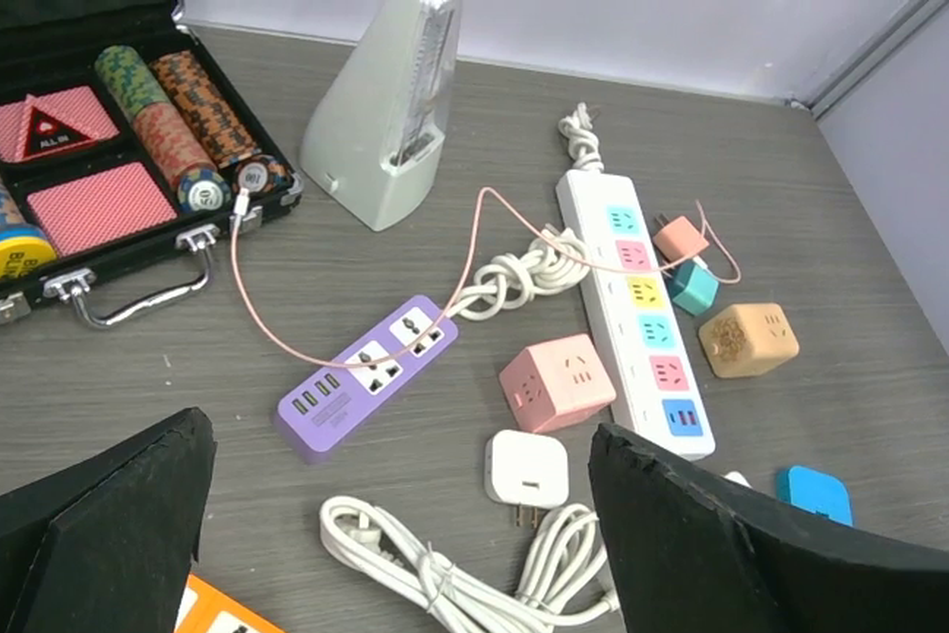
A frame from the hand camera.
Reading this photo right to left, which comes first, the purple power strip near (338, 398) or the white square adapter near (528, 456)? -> The white square adapter
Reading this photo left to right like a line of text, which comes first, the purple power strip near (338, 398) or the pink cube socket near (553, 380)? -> The purple power strip
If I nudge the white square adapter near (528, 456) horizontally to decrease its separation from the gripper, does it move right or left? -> Left
